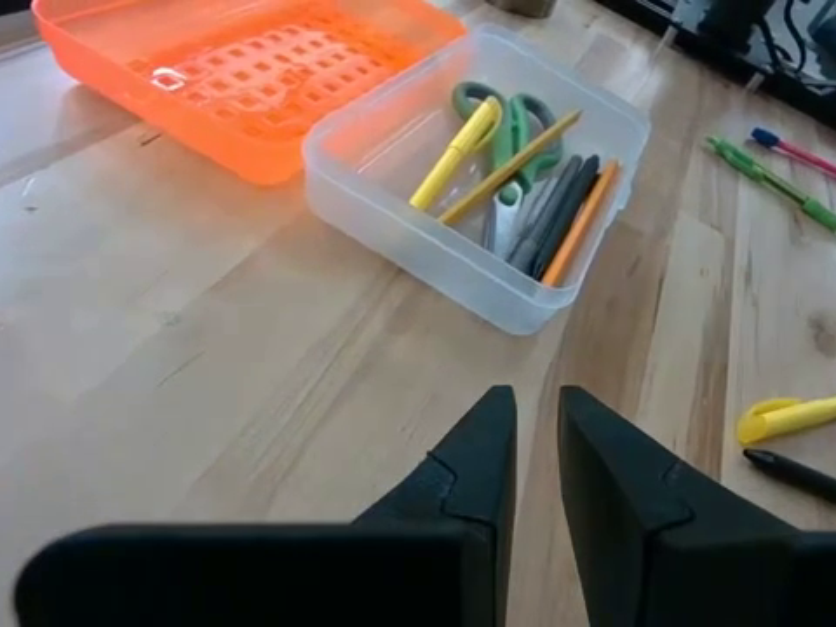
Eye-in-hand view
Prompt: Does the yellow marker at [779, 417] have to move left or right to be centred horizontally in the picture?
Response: Left

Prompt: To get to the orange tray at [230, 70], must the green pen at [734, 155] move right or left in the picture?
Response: Left

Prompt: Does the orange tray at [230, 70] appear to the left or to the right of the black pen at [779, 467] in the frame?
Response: Left

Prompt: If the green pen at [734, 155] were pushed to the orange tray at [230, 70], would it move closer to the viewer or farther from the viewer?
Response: Closer

